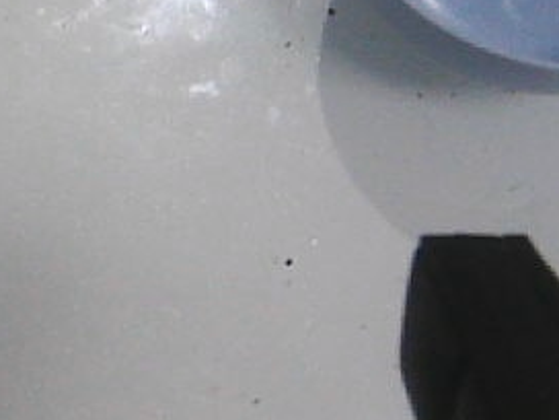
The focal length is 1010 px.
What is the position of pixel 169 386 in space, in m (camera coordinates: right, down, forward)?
(-0.032, 0.050, 0.296)

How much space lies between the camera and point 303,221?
0.315m

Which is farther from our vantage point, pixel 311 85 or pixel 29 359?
pixel 311 85

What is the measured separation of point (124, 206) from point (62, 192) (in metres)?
0.020

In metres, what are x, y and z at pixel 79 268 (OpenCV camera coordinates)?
(-0.060, 0.018, 0.305)

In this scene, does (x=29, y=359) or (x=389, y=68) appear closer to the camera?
(x=29, y=359)

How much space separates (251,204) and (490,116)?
0.272ft

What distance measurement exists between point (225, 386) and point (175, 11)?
12.3 centimetres

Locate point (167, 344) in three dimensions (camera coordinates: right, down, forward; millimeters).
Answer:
(-33, 39, 300)

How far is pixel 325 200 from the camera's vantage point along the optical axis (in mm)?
318

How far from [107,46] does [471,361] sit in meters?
0.255

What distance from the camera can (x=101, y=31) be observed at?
33.0 cm

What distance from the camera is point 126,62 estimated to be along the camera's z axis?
1.075ft

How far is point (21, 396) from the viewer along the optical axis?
0.292 metres

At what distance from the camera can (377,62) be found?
33.5cm

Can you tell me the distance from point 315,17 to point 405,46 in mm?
31

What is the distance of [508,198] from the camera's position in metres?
0.323

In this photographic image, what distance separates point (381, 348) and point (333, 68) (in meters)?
0.090

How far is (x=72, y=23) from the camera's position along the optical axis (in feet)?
1.086

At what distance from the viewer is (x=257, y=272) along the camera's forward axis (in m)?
0.309
